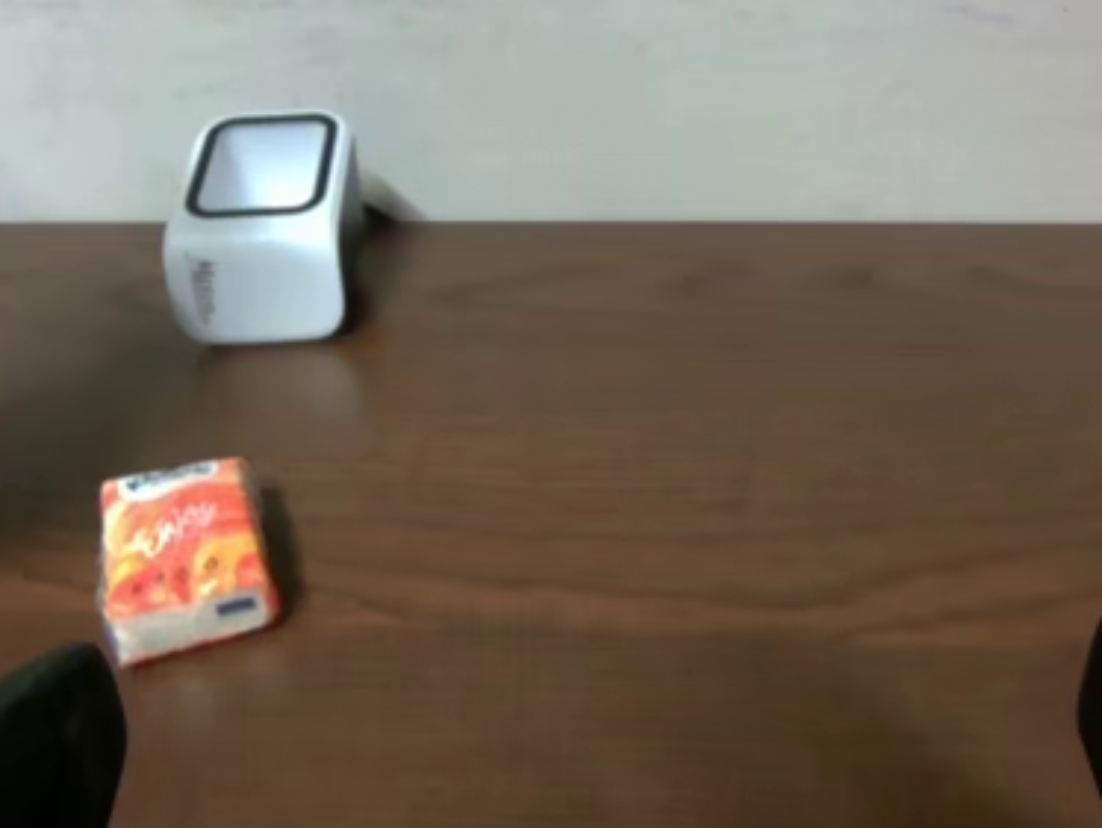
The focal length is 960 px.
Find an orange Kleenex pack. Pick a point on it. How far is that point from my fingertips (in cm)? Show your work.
Where the fingertips would meet: at (578, 721), depth ≈ 9.5 cm
Orange Kleenex pack: at (187, 590), depth ≈ 30.8 cm
Ahead = object depth − fingertip depth = 30.8 − 9.5 = 21.3 cm
Right of the fingertips ≈ -12.7 cm
Down from the fingertips ≈ 3.7 cm
Total distance = √(ahead² + right² + down²) = √(21.3² + (-12.7)² + 3.7²) = 25.1 cm
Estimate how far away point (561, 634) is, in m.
0.32
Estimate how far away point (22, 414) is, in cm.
44.8
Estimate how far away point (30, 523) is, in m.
0.38
